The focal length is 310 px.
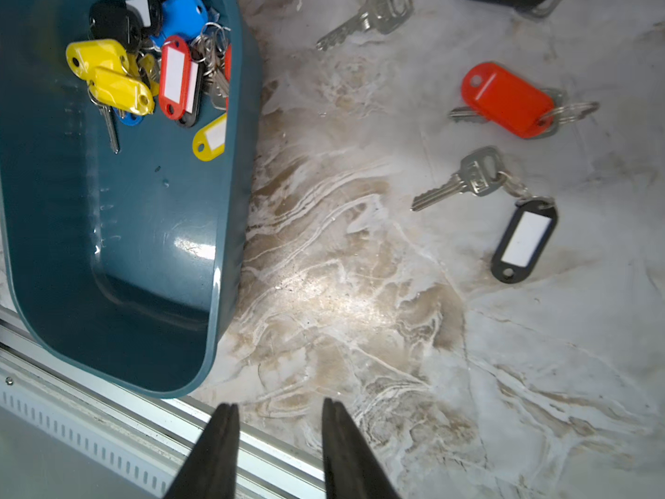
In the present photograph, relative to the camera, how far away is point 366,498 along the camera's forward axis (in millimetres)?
64

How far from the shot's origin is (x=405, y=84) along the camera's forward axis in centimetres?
19.1

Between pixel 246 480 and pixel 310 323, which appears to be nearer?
pixel 310 323

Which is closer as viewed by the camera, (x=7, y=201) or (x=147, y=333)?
(x=7, y=201)

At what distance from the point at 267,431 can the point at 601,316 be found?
0.809 ft

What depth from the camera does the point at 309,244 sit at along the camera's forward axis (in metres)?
0.224

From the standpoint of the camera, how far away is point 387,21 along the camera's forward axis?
182mm

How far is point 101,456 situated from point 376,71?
0.435 m

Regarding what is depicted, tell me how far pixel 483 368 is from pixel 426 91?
0.557ft

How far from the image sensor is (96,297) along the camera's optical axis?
238 mm

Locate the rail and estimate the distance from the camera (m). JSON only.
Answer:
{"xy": [110, 427], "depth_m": 0.300}

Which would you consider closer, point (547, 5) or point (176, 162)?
point (547, 5)

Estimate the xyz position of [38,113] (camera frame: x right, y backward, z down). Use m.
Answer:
(-0.198, -0.180, -0.085)

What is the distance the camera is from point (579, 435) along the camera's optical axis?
23.5 centimetres

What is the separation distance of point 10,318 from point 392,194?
0.402 m

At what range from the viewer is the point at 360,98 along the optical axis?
19.6 cm

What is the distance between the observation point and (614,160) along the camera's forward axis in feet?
0.628

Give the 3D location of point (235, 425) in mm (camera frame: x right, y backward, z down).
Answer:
(-28, -89, 47)
